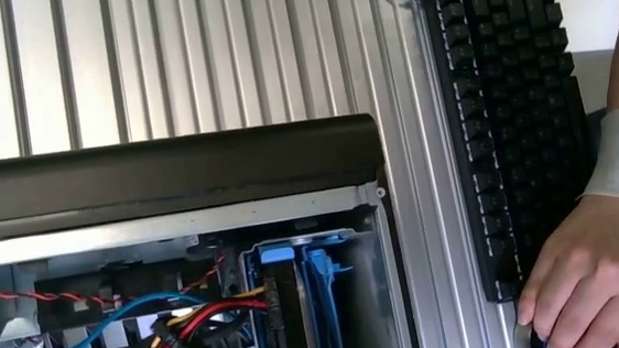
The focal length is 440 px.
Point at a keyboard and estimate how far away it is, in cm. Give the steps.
Position in the image: (516, 115)
Endpoints: (451, 136), (581, 107)
Size in pixels = sqrt((581 - 451)**2 + (136 - 107)**2) = 133 px
True size ~ 12.1 cm
Distance = focal length * true size / size in pixels = 440 * 12.1 / 133 = 40.0 cm
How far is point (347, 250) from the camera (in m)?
0.26
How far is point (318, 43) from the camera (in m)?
0.40
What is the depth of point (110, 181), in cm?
19.1
